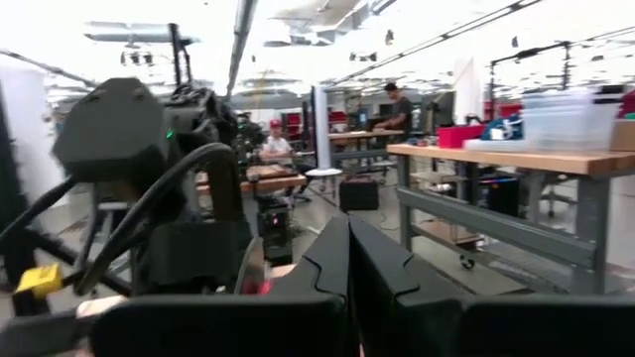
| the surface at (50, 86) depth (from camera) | 4.48 meters. |
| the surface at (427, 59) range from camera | 5.37 meters. |
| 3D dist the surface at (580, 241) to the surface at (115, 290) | 1.37 meters. |
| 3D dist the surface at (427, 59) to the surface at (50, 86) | 5.74 meters. |
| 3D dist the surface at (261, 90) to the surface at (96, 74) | 2.39 meters. |
